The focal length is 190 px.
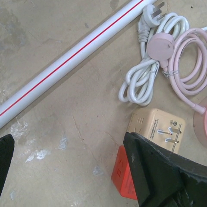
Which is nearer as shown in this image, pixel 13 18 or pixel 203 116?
pixel 13 18

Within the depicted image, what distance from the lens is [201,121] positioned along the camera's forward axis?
1.030ft

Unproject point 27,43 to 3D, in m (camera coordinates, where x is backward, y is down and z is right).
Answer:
(-0.279, -0.094, -0.119)

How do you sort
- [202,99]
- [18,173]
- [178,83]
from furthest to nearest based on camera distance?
[202,99] > [178,83] > [18,173]

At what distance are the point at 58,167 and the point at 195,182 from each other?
24.2 centimetres

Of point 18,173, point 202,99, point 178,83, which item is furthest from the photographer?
point 202,99

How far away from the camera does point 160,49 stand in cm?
26.7

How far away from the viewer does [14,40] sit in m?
0.275

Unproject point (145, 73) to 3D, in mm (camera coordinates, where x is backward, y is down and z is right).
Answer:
(-284, -44, 61)

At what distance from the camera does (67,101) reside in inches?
11.30

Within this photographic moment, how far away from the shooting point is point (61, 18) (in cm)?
29.3

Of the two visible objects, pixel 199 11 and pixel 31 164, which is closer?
pixel 31 164

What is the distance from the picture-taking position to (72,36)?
295 mm

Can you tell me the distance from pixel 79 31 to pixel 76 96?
106 millimetres

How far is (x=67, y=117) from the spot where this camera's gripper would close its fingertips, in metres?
0.143

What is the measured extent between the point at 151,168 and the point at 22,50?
256 millimetres

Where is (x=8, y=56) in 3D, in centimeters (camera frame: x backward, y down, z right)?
(-27.2, -7.3, -14.7)

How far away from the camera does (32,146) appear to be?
0.890 feet

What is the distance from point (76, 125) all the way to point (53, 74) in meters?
0.086

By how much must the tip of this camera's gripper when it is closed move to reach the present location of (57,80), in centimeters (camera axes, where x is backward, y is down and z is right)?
(-12.4, -6.0, -4.4)

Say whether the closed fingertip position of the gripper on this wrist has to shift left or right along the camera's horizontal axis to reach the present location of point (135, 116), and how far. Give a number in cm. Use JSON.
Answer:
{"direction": "right", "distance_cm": 7.3}

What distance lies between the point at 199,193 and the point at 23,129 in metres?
0.254

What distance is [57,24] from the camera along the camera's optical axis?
291mm

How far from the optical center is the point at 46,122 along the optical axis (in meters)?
0.278

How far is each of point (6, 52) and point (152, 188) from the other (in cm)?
27.3

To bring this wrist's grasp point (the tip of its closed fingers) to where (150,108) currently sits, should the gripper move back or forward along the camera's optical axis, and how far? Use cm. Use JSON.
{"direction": "forward", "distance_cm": 11.1}

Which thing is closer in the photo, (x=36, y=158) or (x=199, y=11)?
(x=36, y=158)
